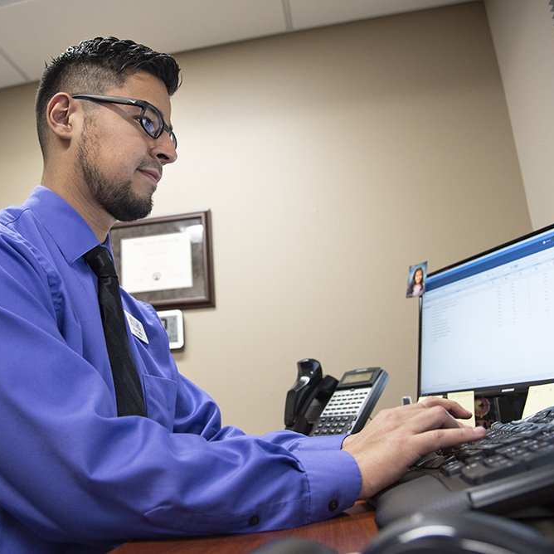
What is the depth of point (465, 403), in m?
1.060
